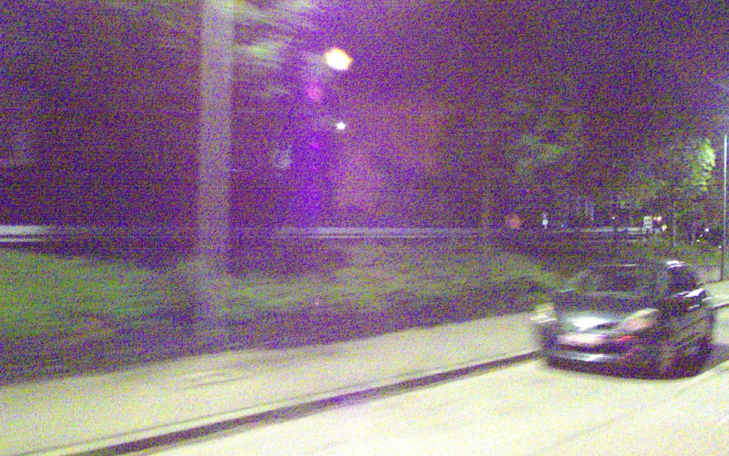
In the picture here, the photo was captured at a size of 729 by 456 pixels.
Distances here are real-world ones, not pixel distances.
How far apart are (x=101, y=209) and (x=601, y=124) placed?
2026 centimetres

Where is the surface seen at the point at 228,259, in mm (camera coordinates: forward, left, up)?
(11278, 2721, -608)

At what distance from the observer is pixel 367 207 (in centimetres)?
2730

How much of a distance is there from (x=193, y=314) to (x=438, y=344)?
384 cm

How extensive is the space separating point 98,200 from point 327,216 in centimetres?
960

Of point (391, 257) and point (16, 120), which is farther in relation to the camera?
point (16, 120)

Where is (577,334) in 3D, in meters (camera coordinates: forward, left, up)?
(7.77, -2.77, -1.34)

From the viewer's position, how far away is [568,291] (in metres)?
8.85

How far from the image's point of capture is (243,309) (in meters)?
9.15

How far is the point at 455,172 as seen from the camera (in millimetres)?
19054

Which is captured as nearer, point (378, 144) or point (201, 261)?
point (201, 261)

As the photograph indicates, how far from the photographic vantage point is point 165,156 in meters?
11.9

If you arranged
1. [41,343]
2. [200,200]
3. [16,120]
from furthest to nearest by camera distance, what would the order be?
[200,200]
[16,120]
[41,343]

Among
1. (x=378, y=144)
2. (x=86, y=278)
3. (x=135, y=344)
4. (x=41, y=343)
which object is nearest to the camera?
(x=41, y=343)

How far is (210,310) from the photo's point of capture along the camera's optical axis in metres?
8.04

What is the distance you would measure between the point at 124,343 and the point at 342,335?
11.8ft

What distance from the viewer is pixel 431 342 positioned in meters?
9.11

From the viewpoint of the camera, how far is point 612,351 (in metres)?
7.74

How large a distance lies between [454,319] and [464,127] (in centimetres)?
615

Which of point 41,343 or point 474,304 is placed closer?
point 41,343

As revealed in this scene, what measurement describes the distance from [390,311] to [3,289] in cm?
676

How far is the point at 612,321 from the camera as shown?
7.66 metres

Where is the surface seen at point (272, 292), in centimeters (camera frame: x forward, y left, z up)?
(1018, 167, -112)
